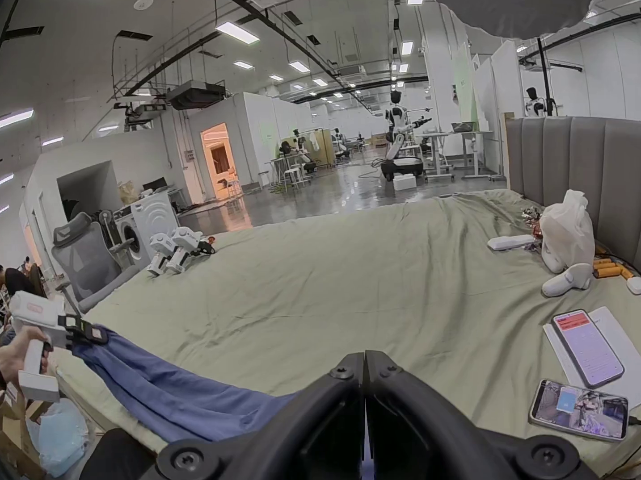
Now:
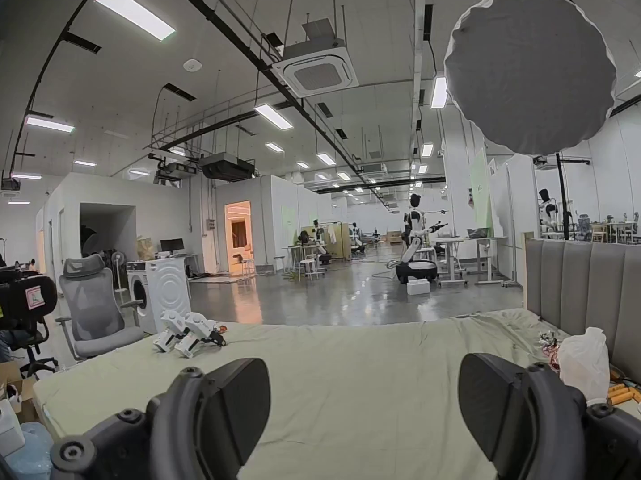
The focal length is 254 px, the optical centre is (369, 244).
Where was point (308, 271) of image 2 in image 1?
[294, 181]
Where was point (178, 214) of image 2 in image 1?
[155, 154]
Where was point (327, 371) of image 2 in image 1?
[311, 253]
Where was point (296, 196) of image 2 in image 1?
[272, 109]
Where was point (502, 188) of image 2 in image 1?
[486, 83]
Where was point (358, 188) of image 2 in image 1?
[337, 93]
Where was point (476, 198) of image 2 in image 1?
[460, 93]
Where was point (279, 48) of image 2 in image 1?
out of view
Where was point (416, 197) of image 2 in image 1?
[397, 93]
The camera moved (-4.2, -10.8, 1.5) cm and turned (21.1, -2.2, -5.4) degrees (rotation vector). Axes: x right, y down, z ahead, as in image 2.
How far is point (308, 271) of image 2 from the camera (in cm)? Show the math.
In image 1: (294, 181)
Lens distortion: small
Without the rotation = (294, 181) rotated by (-21.1, 2.2, 5.4) degrees = (308, 270)
Shift in y = 270 - 271 = -1 px, too small to triangulate
Depth ≈ 597.2 cm
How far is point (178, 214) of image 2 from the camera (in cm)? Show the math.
In image 1: (155, 154)
Lens distortion: too large to triangulate
Depth ≈ 656.9 cm
